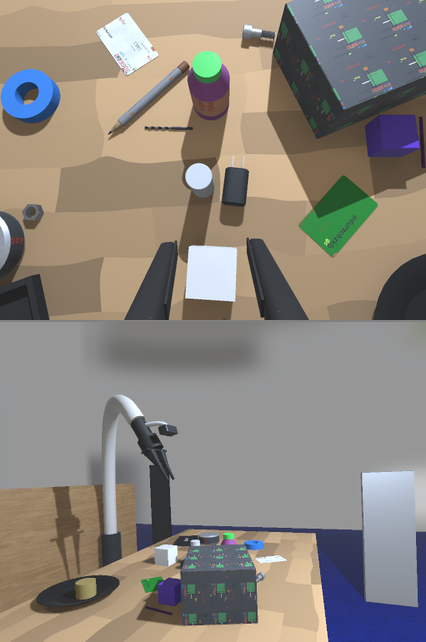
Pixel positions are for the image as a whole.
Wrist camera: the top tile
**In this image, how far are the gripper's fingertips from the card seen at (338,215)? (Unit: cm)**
~29.6 cm

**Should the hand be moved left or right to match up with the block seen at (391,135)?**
right

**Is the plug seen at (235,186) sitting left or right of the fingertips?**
right

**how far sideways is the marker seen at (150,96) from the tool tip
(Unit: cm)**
7.4 cm to the left

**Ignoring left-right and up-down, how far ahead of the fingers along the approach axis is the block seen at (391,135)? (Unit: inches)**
~9.3 in

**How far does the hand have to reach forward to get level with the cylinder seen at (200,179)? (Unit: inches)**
~7.6 in

